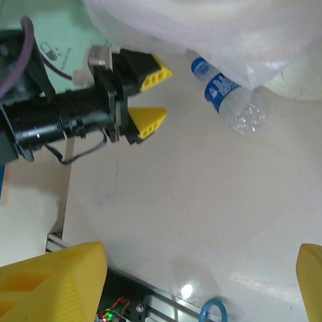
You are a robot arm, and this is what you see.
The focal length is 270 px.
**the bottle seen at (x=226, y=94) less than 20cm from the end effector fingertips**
Nope

